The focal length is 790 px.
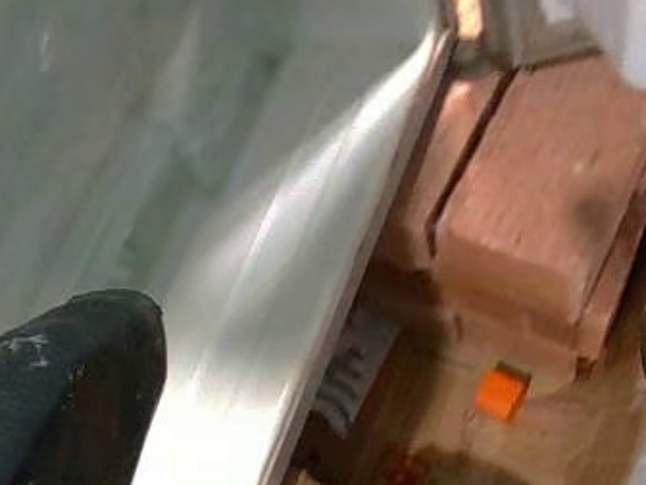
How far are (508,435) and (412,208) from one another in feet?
0.74

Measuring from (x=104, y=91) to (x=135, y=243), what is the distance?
8.5 centimetres

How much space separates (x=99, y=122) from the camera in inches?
14.90

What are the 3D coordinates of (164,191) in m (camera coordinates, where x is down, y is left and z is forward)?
(-0.027, 0.087, 0.432)

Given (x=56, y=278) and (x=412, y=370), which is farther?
(x=412, y=370)

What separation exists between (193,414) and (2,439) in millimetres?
347

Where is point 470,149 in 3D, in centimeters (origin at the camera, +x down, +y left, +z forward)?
(-6.0, -9.6, 50.2)

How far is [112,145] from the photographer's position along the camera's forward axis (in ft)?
1.28

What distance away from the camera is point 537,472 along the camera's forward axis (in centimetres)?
57.8

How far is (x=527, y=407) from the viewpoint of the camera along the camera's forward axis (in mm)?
604

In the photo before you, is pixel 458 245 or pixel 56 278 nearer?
pixel 56 278

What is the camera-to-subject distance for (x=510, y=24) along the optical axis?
0.45 meters

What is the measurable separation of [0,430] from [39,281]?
1.063ft

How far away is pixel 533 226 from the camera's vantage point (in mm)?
462

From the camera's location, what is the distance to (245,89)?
475 mm

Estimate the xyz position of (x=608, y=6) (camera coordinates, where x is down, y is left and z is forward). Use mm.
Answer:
(-106, -129, 349)

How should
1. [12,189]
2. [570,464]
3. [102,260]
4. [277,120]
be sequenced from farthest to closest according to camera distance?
[570,464] > [277,120] > [102,260] > [12,189]

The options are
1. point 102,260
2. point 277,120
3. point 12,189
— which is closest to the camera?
point 12,189

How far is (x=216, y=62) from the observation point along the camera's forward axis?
0.44 metres

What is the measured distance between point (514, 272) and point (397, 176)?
0.10 m

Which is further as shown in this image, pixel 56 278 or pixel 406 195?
pixel 406 195

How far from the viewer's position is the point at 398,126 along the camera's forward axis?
1.490 feet

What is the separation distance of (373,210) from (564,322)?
0.526ft
